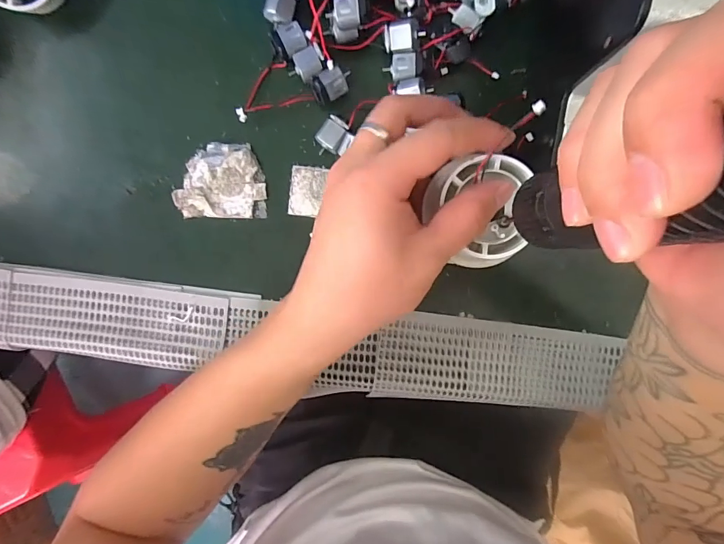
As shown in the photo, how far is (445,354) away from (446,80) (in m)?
0.20

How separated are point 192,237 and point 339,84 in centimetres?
15.4

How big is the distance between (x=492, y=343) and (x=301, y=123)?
0.21 meters

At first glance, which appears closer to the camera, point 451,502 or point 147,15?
point 147,15

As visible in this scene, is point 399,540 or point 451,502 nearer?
point 399,540

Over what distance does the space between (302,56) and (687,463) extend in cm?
32.7

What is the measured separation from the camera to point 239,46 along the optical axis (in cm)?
30.6

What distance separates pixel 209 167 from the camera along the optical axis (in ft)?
1.00

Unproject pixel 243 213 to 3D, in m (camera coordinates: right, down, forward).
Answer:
(-0.087, -0.043, 0.309)

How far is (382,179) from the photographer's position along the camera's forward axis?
190 mm

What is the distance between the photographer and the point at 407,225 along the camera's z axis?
19.9cm

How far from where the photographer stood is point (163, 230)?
0.32m

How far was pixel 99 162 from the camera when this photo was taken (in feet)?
1.03

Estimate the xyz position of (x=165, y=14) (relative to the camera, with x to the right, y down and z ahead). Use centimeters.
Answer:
(-14.1, -18.5, 30.0)

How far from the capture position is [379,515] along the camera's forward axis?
0.31 meters

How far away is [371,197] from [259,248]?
0.15 metres

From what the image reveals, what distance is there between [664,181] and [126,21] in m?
0.36

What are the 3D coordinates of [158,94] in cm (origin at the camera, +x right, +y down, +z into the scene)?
(-15.0, -13.1, 30.8)

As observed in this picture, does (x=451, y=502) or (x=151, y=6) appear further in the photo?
(x=451, y=502)

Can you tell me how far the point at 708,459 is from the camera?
0.651 ft

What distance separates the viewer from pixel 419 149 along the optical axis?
19.4 cm
